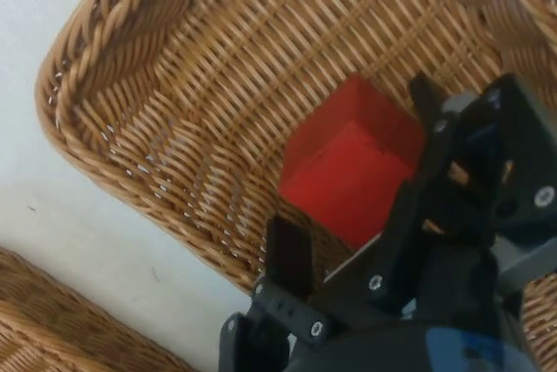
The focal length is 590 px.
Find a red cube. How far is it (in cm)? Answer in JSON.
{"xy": [350, 156], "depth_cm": 24.2}
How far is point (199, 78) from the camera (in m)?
0.284
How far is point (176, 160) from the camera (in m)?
0.285
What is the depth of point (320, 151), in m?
0.244
